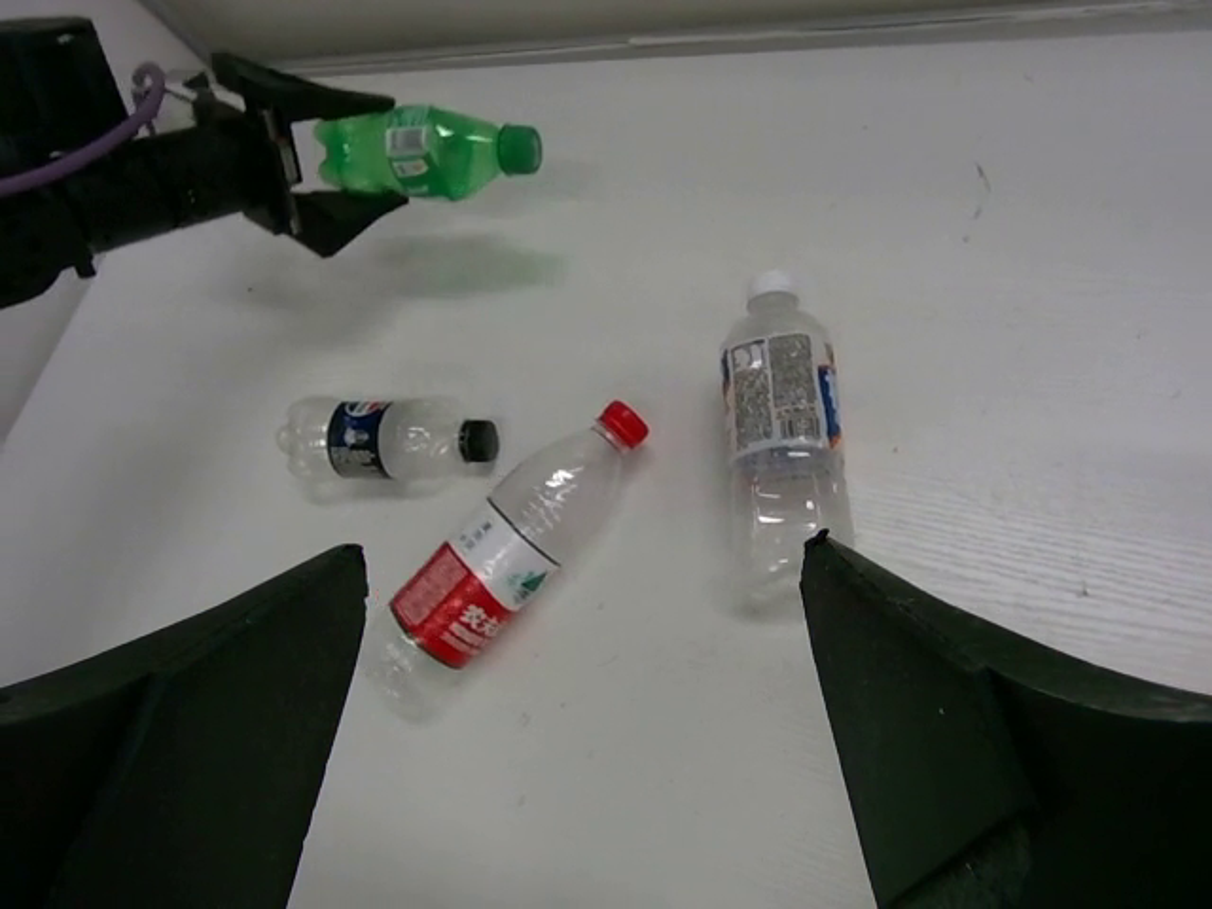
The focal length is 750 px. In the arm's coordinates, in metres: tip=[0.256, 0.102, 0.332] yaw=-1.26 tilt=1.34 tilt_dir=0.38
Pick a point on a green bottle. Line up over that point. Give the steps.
Green bottle: at (419, 150)
Spot straight below the gripper: (778, 723)
Error right in the image ≈ -0.171 m
Error up in the image ≈ 0.341 m
Image right, in the arm's axes = (cos(yaw), sin(yaw)) = (cos(-1.26), sin(-1.26)) = (0.306, -0.952)
Image up, in the arm's axes = (-sin(yaw), cos(yaw)) = (0.952, 0.306)
Move = error right × image right + error up × image up = -0.171 × (0.306, -0.952) + 0.341 × (0.952, 0.306) = (0.272, 0.267) m
Goal = tip + move = (0.256, 0.102) + (0.272, 0.267) = (0.528, 0.369) m
Distance to move = √(0.272² + 0.267²) = 0.381 m
Lined up before moving (within 0.02 m)? 0.381 ≥ 0.02, so no
